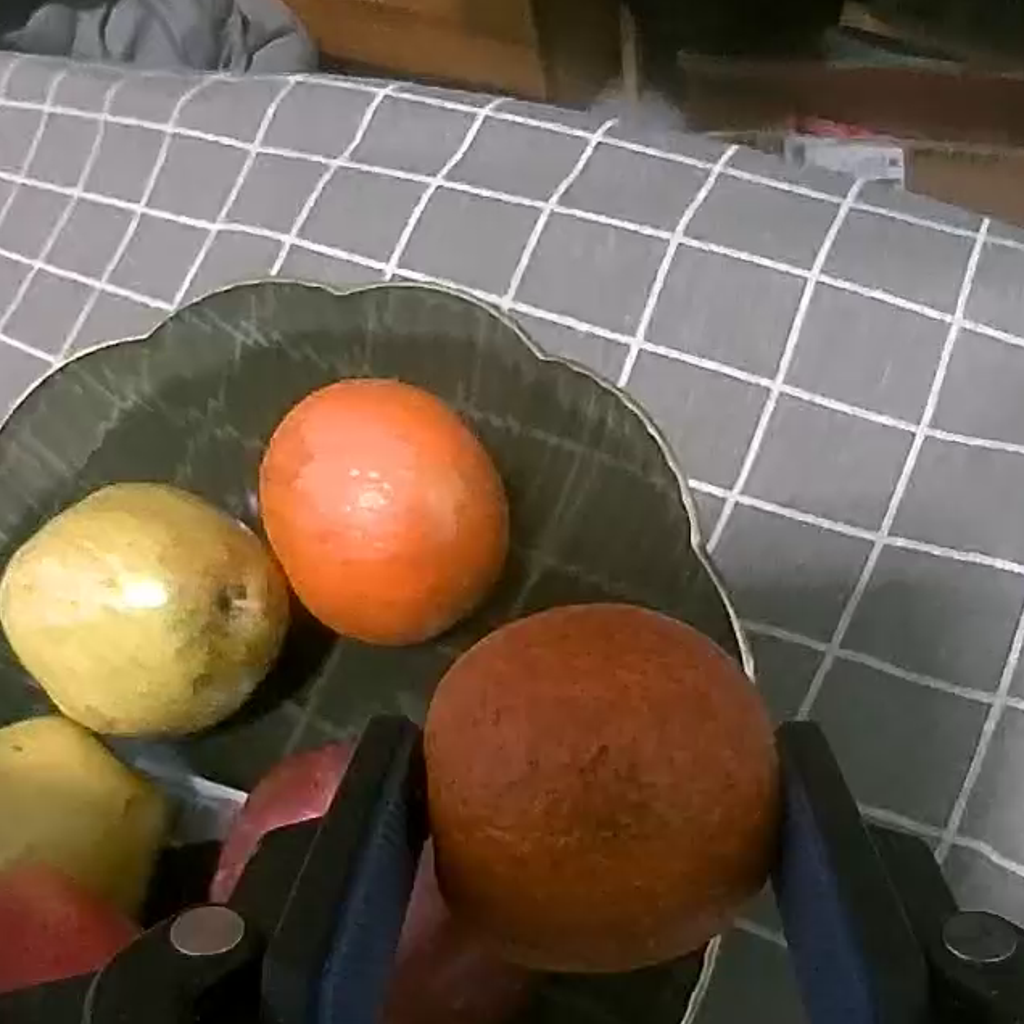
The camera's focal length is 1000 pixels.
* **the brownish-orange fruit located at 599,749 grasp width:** 0.038 m
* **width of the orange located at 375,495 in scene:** 0.054 m
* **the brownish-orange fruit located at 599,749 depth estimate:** 0.099 m
